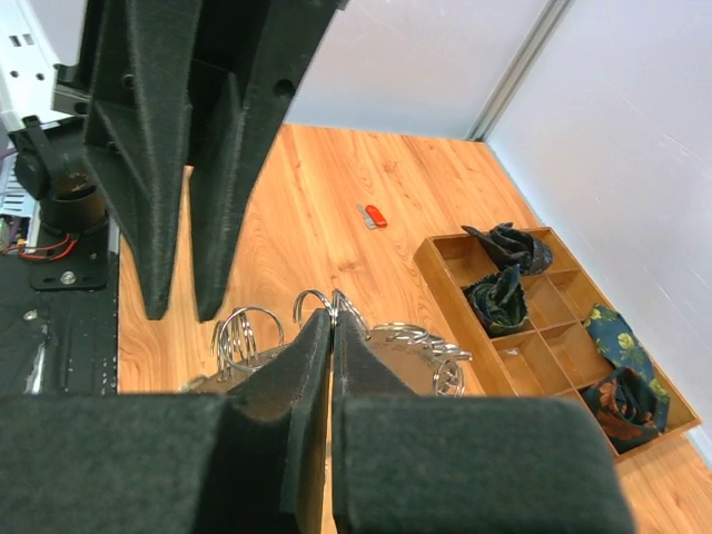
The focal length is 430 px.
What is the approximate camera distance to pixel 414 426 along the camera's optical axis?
0.105 ft

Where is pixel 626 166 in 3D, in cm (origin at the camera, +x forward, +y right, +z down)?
(69.4, 44.4, -15.9)

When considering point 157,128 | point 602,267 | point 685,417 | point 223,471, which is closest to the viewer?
point 223,471

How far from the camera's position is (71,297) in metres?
0.46

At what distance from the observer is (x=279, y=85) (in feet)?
0.47

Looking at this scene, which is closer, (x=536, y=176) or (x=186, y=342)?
(x=186, y=342)

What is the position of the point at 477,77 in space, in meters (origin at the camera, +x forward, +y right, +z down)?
(0.878, 0.256, -0.382)

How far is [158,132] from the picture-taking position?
127 mm

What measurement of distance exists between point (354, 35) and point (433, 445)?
81.4cm

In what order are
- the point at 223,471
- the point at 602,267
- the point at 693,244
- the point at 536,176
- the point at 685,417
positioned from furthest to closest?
the point at 536,176, the point at 602,267, the point at 693,244, the point at 685,417, the point at 223,471

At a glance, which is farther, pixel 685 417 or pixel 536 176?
pixel 536 176

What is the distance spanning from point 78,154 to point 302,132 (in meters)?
0.42

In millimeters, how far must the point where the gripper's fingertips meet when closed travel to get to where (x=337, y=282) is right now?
433

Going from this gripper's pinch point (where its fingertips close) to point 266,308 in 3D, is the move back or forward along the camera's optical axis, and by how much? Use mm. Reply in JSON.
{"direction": "forward", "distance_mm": 371}

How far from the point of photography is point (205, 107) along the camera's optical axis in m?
0.15

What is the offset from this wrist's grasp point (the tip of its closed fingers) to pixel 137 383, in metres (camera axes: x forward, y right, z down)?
(0.274, -0.205, 0.097)

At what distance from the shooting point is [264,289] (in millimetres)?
537

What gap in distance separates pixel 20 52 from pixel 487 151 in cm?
81.4

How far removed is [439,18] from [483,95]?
21.7 cm

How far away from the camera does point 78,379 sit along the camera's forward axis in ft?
1.34

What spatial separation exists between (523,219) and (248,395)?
32.30 inches

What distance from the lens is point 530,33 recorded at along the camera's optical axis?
82.8 cm

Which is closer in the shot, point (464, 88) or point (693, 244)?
point (693, 244)

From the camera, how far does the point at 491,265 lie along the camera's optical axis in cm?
62.9

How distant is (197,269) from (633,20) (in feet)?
2.68

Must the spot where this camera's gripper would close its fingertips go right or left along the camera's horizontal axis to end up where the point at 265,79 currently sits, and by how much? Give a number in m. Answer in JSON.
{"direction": "left", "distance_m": 0.022}

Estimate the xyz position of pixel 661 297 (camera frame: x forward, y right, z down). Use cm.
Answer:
(65.3, 47.1, 5.1)
